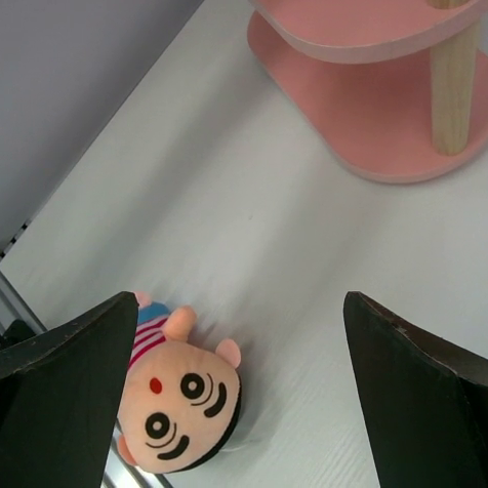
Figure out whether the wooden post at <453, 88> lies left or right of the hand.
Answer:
Right
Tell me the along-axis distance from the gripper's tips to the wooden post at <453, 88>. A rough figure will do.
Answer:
21 centimeters
